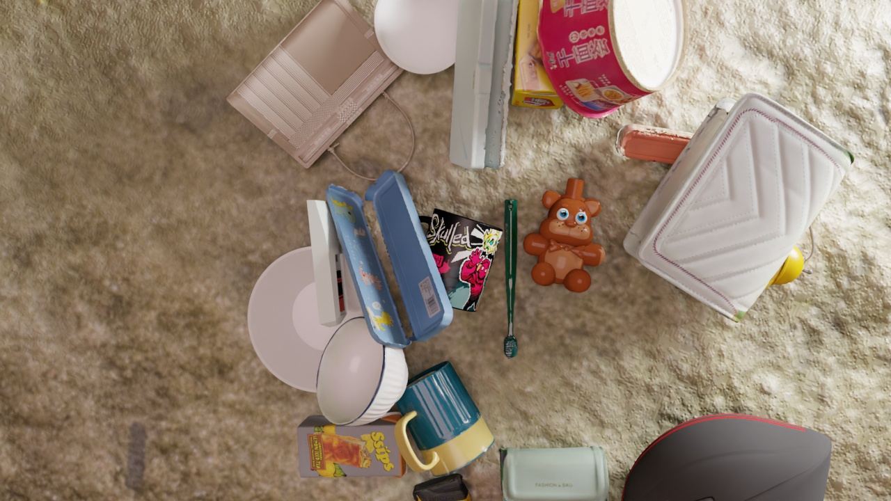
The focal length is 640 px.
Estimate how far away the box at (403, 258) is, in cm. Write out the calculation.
Endpoints: (371, 185), (423, 340)
Physical size: about 17.9 cm
Size in the image = sqrt((423 - 371)^2 + (340 - 185)^2) = 163 px
Distance = focal length * physical size / size in the image = 640 * 17.9 / 163 = 70.3 cm
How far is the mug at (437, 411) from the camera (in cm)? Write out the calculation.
Endpoints: (411, 378), (461, 467)
Physical size: about 11.7 cm
Size in the image = sqrt((461 - 411)^2 + (467 - 378)^2) = 102 px
Distance = focal length * physical size / size in the image = 640 * 11.7 / 102 = 73.4 cm
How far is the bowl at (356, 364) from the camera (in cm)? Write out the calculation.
Endpoints: (362, 317), (362, 425)
Physical size: about 11.9 cm
Size in the image = 425 - 317 = 108 px
Distance = focal length * physical size / size in the image = 640 * 11.9 / 108 = 70.5 cm
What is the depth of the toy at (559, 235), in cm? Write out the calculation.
Endpoints: (572, 177), (572, 292)
Physical size: about 13.0 cm
Size in the image = 292 - 177 = 115 px
Distance = focal length * physical size / size in the image = 640 * 13.0 / 115 = 72.3 cm
